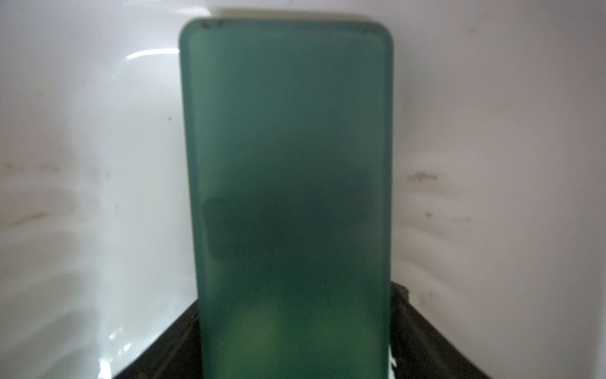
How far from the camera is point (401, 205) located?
108mm

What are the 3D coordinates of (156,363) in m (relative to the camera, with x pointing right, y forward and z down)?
(-0.041, 0.060, 0.047)

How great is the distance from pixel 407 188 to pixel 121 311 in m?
0.142

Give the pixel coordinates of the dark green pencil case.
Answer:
(288, 164)

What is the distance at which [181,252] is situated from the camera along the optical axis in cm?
9.3

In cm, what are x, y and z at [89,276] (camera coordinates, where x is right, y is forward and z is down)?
(-8.6, 8.6, 3.4)

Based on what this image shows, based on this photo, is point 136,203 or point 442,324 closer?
point 136,203

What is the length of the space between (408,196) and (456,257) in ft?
0.141

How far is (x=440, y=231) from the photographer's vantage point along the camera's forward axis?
11.2 cm

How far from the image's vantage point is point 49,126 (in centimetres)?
6.9

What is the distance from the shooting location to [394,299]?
0.281ft

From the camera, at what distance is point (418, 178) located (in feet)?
0.355

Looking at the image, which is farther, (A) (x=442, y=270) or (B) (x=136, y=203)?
(A) (x=442, y=270)

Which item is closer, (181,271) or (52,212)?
(52,212)

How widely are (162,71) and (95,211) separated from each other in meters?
0.057

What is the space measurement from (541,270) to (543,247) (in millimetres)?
13

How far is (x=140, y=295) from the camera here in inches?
3.64

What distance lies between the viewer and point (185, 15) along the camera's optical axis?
2.88 inches
